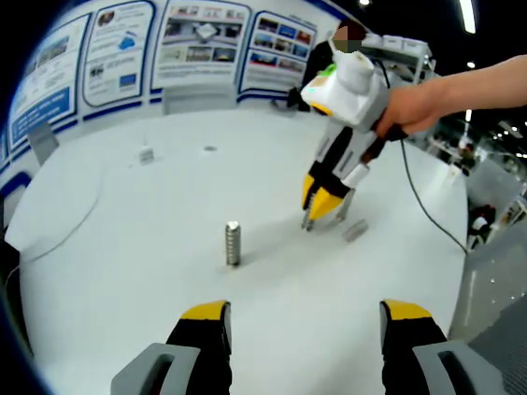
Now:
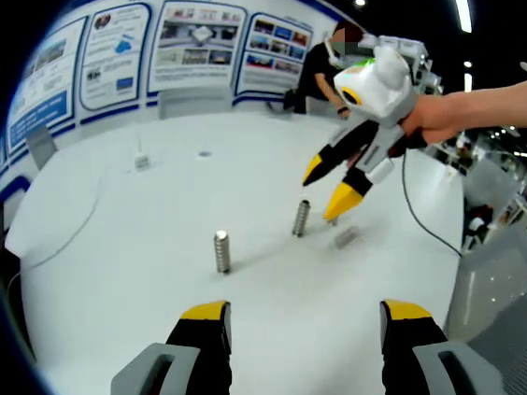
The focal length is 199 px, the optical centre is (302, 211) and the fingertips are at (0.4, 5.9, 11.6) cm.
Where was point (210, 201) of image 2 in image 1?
[217, 194]
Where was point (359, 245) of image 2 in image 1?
[367, 239]
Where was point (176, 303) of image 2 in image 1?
[182, 297]
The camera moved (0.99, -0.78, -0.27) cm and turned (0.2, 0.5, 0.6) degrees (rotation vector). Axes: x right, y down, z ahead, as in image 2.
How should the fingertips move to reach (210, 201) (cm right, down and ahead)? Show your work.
In image 1: (217, 194)
Lens distortion: small
Without the rotation = (217, 194) rotated by (-0.2, -0.5, -0.6) degrees = (215, 196)
Parallax in x = 215 - 210 = 5 px, too small to triangulate
Estimated depth ≈ 30.5 cm
Right of the camera ≈ -15.2 cm
Down from the camera ≈ -1.6 cm
Offset = (right, down, depth) - fingertips = (-15.2, -1.6, 30.5) - (0.4, 5.9, 11.6) = (-15.6, -7.5, 18.9) cm
Between the fingers? no
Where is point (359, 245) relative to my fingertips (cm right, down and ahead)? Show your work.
In image 1: (367, 239)
Lens distortion: small
Without the rotation = (367, 239) rotated by (-0.2, -0.5, -0.6) degrees = (365, 239)
Parallax in x = 365 - 359 = 6 px, too small to triangulate
Estimated depth ≈ 29.7 cm
Right of the camera ≈ 8.9 cm
Down from the camera ≈ 5.3 cm
Offset = (right, down, depth) - fingertips = (8.9, 5.3, 29.7) - (0.4, 5.9, 11.6) = (8.5, -0.6, 18.1) cm
Between the fingers? no
